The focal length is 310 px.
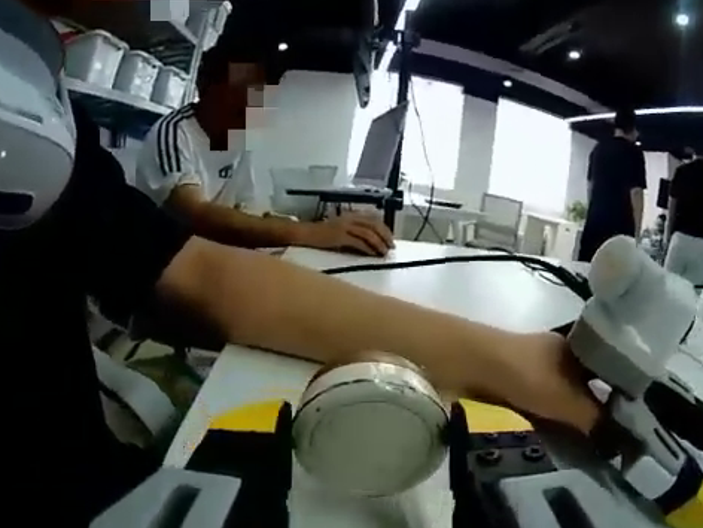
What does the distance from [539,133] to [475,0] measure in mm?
2770

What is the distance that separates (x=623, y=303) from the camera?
0.373ft

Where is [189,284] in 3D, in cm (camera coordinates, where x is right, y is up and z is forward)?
(-13.6, -1.7, 24.0)

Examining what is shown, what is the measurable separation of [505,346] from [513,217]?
3055 mm

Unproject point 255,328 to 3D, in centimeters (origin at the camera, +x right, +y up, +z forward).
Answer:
(-7.3, -4.9, 22.9)

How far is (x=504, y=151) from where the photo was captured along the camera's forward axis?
418.2cm

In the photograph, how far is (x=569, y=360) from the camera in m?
0.151

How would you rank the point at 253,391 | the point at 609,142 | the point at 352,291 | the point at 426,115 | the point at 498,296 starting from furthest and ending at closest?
1. the point at 426,115
2. the point at 609,142
3. the point at 498,296
4. the point at 352,291
5. the point at 253,391

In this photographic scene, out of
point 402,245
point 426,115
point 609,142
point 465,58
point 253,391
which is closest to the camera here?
point 253,391

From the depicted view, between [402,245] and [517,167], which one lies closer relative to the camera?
[402,245]

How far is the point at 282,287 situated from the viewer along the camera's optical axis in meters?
0.232

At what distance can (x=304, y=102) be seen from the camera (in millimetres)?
3917

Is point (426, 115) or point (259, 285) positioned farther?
point (426, 115)

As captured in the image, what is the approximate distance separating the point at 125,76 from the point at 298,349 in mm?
1644

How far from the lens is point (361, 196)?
2.465ft

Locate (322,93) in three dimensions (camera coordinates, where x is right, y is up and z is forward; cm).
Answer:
(-42.4, 235.4, 388.8)

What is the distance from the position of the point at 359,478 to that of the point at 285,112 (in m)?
4.523

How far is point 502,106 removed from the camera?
13.193 feet

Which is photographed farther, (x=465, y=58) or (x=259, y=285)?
(x=465, y=58)

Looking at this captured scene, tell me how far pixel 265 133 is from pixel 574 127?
4.926m

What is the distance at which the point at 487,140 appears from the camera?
4.162 metres

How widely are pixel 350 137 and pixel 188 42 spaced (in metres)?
2.738

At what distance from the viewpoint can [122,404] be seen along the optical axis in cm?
29.1
